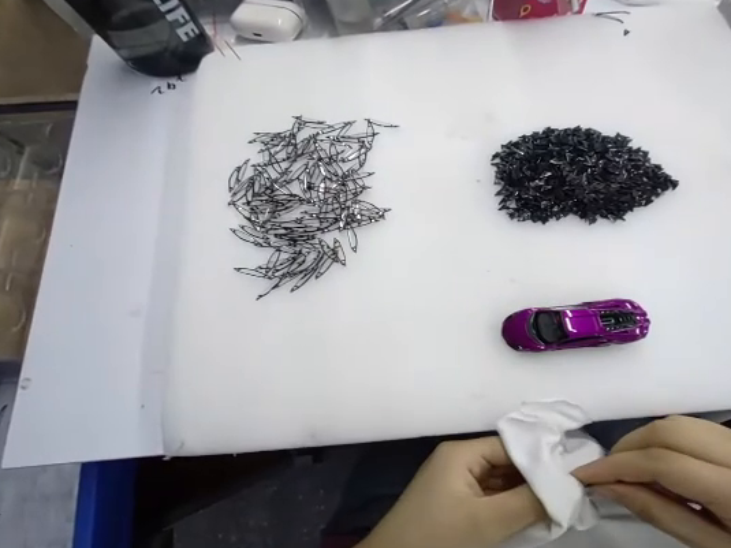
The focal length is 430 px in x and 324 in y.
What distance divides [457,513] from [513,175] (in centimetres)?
25.0

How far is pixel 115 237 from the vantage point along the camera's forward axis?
333 millimetres

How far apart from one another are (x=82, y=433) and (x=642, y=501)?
308mm

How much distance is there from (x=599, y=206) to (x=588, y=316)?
9.6 centimetres

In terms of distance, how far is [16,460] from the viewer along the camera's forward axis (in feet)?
0.94

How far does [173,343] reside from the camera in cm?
27.0

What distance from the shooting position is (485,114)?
30.2 cm

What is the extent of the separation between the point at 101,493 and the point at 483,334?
36.5 cm

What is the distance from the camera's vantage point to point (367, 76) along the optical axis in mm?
336

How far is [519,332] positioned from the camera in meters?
0.22

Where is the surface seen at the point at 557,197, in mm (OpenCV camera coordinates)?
(120, -63, 255)

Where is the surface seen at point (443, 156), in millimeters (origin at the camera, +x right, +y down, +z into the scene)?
(55, -105, 291)

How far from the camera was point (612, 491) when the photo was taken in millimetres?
170

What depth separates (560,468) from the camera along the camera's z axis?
0.607ft

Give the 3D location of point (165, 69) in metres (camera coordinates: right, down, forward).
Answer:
(-0.158, -0.221, 0.396)

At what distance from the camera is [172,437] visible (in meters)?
0.25
